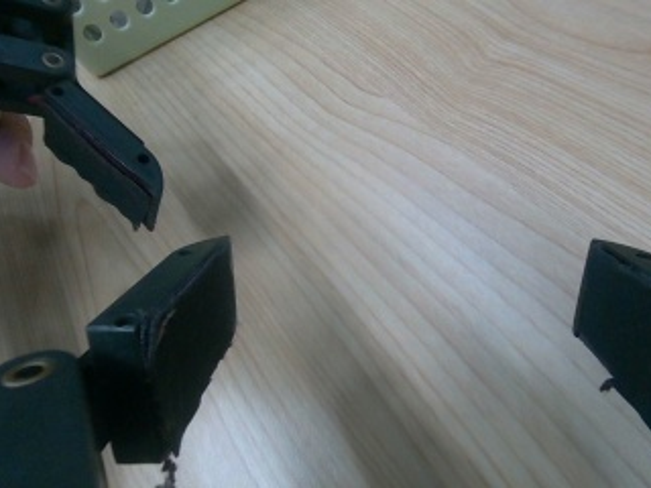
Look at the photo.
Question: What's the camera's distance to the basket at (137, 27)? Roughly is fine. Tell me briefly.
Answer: That's 242 mm.

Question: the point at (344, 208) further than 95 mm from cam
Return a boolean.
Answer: True

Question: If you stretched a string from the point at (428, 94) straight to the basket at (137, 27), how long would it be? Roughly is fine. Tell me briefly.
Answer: Best guess: 162 mm.

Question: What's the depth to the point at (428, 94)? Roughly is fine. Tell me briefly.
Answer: Looks like 187 mm.

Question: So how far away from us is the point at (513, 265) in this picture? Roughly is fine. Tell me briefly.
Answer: I'd estimate 136 mm.

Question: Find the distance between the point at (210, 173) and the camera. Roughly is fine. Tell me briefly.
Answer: About 192 mm.

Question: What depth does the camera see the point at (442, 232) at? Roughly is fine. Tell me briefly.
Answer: 149 mm.

